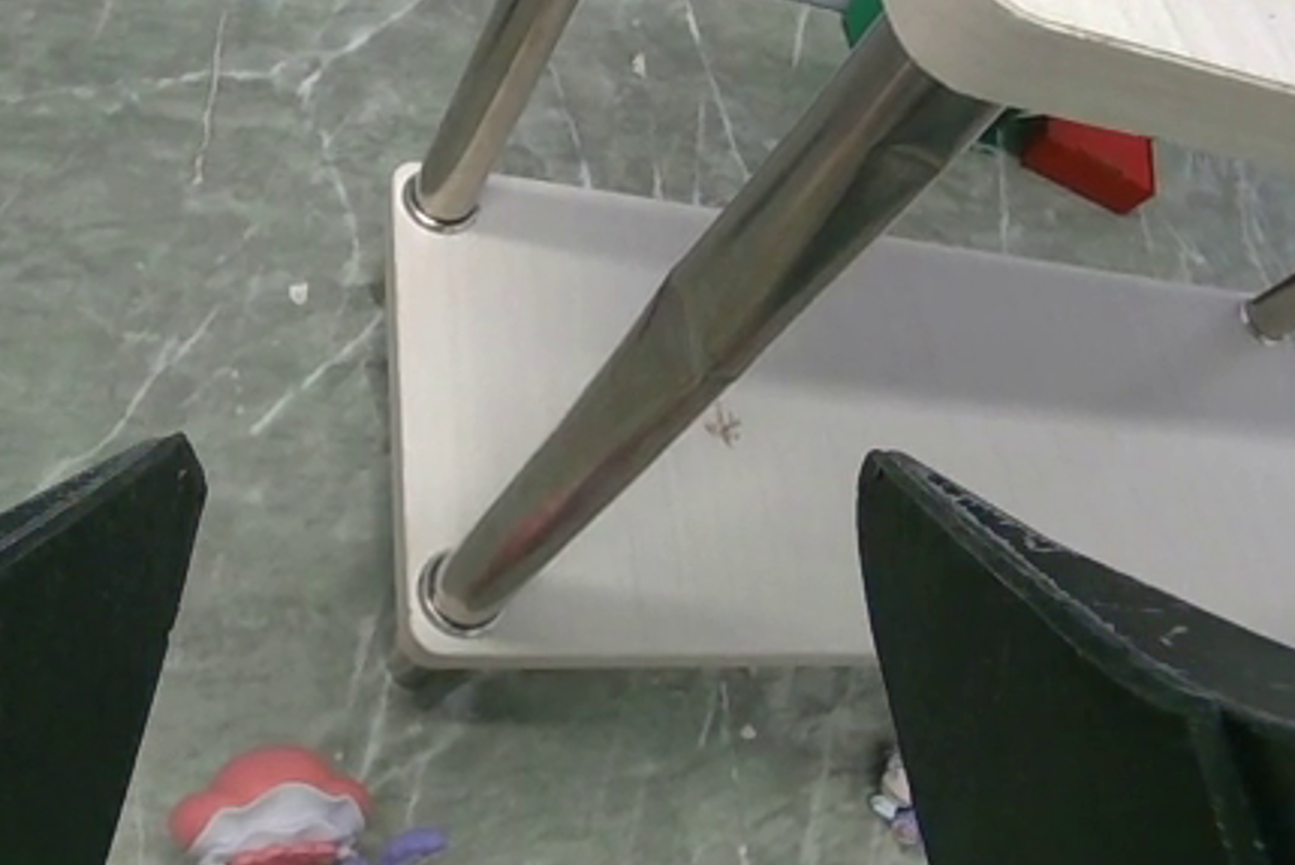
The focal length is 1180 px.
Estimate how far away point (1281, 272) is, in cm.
78.7
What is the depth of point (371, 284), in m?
0.51
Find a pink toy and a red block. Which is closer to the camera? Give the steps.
Pink toy: at (281, 812), depth ≈ 34.1 cm
Red block: at (1103, 164), depth ≈ 72.8 cm
Depths: 34.1 < 72.8
Answer: pink toy
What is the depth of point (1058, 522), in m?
0.50
